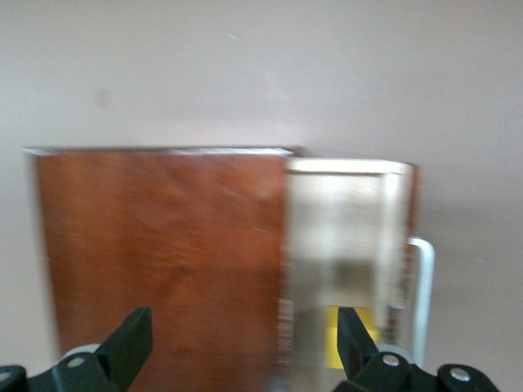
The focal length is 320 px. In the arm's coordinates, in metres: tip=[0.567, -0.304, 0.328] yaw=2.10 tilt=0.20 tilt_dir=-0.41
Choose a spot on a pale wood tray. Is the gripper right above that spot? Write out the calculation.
Pale wood tray: at (334, 220)
Spot straight below the gripper: (275, 239)
Gap right in the picture ≈ 0.058 m
Gap up in the picture ≈ -0.011 m, after correcting for the viewing angle (in raw pixels, the point is above the landing spot)
Picture right, in the arm's axes = (cos(yaw), sin(yaw)) = (cos(2.10), sin(2.10)) = (-0.505, 0.863)
Picture up, in the arm's axes = (-sin(yaw), cos(yaw)) = (-0.863, -0.505)
Move = gap right × picture right + gap up × picture up = 0.058 × (-0.505, 0.863) + (-0.011) × (-0.863, -0.505) = (-0.020, 0.056) m
New position = tip + move = (0.567, -0.304) + (-0.020, 0.056) = (0.547, -0.248) m
Length of the move = √((-0.020)² + 0.056²) = 0.059 m
Lined up (within 0.02 m)? 0.059 ≥ 0.02, so no
